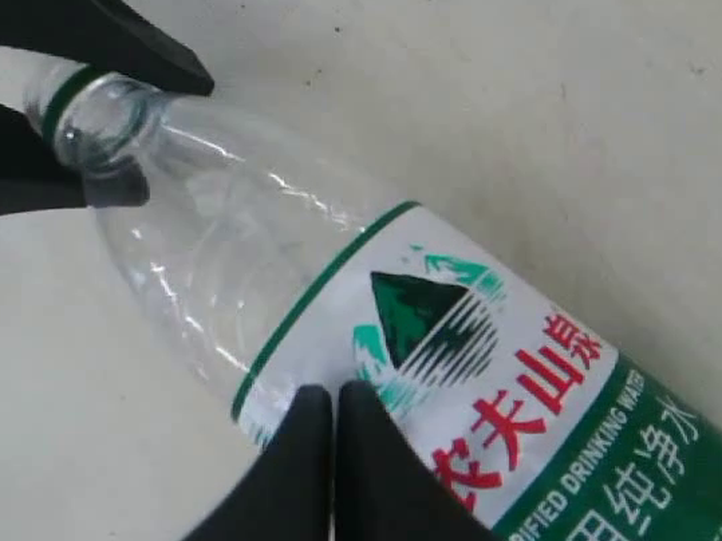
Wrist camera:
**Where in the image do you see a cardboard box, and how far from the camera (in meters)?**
Not in frame

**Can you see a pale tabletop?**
Yes

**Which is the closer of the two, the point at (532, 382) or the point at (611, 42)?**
point at (532, 382)

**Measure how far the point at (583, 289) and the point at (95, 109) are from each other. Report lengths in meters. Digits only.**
0.128

